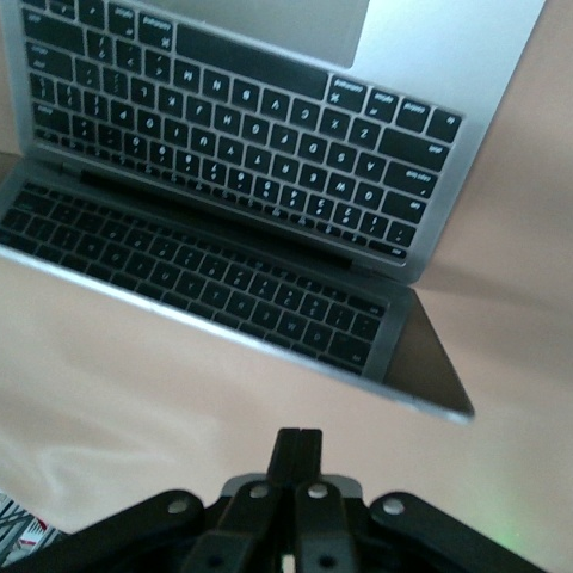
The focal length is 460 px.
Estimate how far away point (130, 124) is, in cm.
30.3
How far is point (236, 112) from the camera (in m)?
0.28
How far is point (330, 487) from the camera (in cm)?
11.9
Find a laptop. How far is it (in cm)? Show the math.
Location: (242, 167)
Endpoints: (17, 129), (454, 202)
Span in pixels = sqrt((454 - 17)**2 + (202 - 129)**2) = 443 px
Real span ~ 30.7 cm
Distance = focal length * real span / span in pixels = 460 * 30.7 / 443 = 31.9 cm
